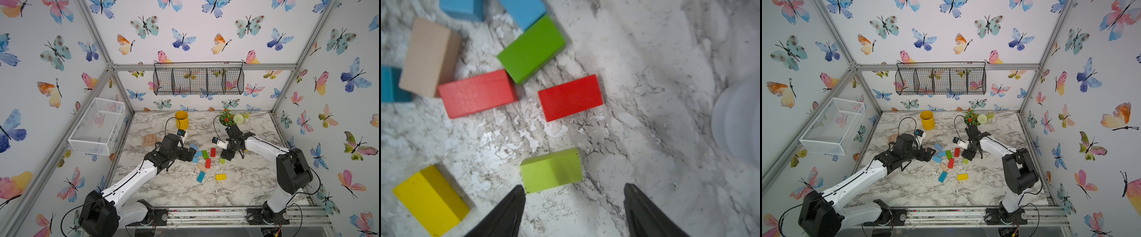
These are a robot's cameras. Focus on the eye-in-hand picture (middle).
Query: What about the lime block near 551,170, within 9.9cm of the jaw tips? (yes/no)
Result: Yes.
